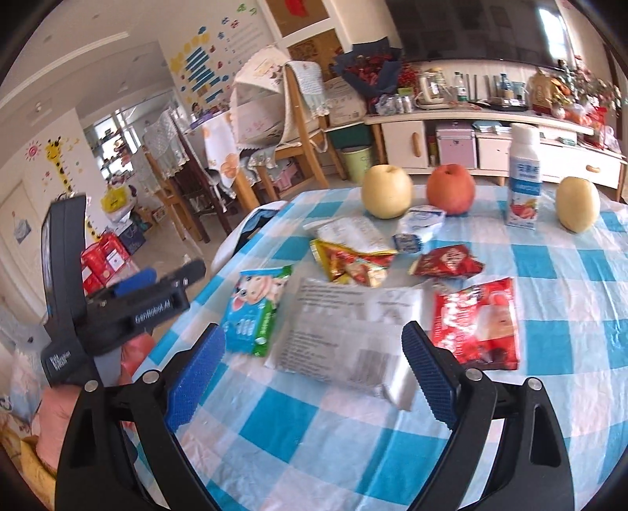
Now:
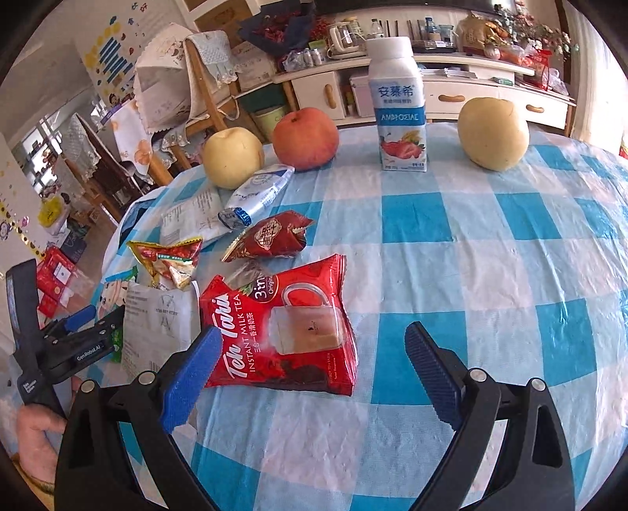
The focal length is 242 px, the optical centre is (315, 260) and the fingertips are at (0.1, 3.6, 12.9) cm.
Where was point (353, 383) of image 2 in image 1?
[518, 361]
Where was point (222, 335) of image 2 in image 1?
[448, 324]
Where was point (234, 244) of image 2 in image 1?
[416, 263]
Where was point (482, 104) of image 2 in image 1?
[574, 183]
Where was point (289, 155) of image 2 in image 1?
[442, 200]
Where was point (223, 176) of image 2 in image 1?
[385, 206]
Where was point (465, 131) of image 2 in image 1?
[562, 201]
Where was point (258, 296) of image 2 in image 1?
[475, 296]
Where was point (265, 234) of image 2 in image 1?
[451, 258]
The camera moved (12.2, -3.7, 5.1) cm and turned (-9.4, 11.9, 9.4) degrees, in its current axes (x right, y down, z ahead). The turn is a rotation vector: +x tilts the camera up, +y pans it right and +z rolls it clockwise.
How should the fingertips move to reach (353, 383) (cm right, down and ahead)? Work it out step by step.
Match in image 1: (518, 361)
Lens distortion: too large to triangulate
Estimated depth ≈ 11.9 cm
Right of the camera ≈ 2.0 cm
Down from the camera ≈ 6.7 cm
Offset = (right, down, depth) - fingertips = (2.0, 6.7, 11.9) - (0.1, 3.6, 12.9) = (1.9, 3.1, -1.0) cm
Would closing now pinch that exact spot? no
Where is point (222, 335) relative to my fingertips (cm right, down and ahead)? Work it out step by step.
Match in image 1: (448, 324)
Lens distortion: too large to triangulate
Estimated depth ≈ 12.7 cm
Right of the camera ≈ -5.3 cm
Down from the camera ≈ 4.3 cm
Offset = (right, down, depth) - fingertips = (-5.3, 4.3, 12.7) - (0.1, 3.6, 12.9) = (-5.4, 0.7, -0.2) cm
Would closing now pinch that exact spot? no
